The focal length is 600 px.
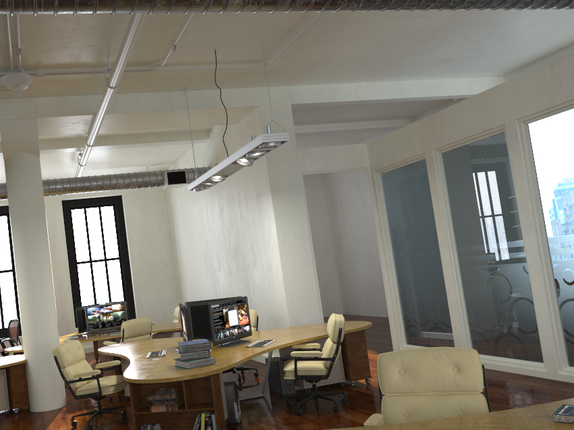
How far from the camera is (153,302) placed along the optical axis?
15.2 metres

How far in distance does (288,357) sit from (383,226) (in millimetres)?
3069

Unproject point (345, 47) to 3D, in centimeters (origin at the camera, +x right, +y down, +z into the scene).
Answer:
(75, -226, 842)

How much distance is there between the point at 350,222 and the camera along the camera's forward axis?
16590 millimetres

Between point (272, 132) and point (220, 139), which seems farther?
point (220, 139)

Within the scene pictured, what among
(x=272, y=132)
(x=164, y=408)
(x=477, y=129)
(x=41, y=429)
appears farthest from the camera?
(x=272, y=132)

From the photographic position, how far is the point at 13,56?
658 centimetres

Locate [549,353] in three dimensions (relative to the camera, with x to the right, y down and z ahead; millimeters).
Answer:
(2875, 1556, 7280)

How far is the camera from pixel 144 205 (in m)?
15.4

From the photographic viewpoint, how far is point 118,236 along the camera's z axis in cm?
1536

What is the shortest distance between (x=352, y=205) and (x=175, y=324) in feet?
22.5

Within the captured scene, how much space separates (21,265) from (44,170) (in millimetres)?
5626

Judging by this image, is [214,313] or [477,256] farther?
[477,256]

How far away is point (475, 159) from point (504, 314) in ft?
6.43

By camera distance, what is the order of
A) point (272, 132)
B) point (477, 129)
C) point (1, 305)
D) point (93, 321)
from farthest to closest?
point (1, 305) → point (93, 321) → point (272, 132) → point (477, 129)

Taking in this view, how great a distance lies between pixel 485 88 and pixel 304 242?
4454mm

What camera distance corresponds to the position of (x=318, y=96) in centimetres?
993

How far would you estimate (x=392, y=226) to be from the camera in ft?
32.4

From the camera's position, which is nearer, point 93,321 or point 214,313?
point 214,313

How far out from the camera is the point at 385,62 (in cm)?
941

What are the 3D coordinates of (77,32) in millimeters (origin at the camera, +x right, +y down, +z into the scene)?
(-2272, -2006, 6287)

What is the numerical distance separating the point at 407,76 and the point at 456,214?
116 inches

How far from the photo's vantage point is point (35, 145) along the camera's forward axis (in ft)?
26.8
